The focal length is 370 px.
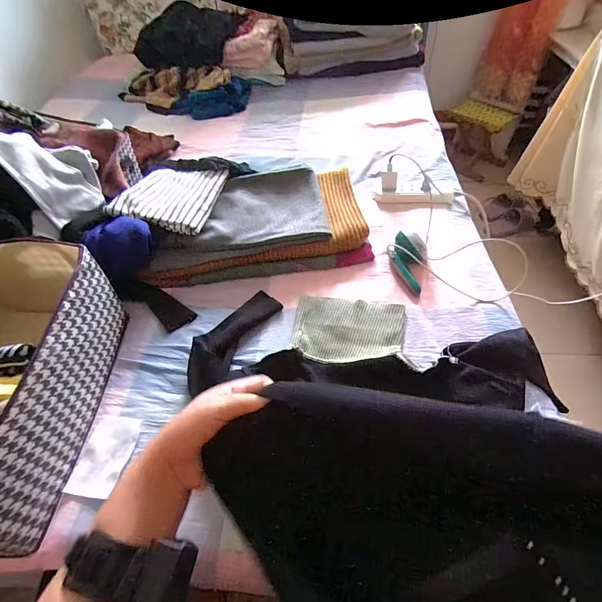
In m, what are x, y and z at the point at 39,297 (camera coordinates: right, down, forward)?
(-0.542, -0.009, 0.780)

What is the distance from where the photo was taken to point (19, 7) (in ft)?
4.777

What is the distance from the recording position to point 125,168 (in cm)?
90.3

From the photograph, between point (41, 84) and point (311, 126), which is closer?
point (311, 126)

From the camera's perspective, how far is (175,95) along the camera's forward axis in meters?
1.336

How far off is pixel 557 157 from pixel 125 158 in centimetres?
143.5

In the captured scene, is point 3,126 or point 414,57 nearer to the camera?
point 3,126

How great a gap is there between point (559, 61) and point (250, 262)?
177.4 cm

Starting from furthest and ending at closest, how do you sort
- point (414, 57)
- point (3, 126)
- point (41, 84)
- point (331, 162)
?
point (41, 84)
point (414, 57)
point (331, 162)
point (3, 126)

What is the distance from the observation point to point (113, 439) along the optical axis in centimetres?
58.4

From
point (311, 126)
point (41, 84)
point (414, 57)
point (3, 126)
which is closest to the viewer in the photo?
point (3, 126)

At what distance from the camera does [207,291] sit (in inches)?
29.53

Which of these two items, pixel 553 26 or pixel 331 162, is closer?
pixel 331 162

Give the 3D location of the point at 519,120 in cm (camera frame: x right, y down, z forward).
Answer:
(106.7, -88.2, 176.5)

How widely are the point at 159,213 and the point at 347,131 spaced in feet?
2.313

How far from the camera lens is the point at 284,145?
1.167m

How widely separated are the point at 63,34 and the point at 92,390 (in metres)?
1.754

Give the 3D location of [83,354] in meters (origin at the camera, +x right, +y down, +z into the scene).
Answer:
(-0.333, 0.082, 0.578)

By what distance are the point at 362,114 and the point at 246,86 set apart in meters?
0.480

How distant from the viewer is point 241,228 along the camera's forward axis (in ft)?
2.598

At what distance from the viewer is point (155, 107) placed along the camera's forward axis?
4.396 feet

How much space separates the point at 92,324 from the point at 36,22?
166.7cm

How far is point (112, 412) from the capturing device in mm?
606
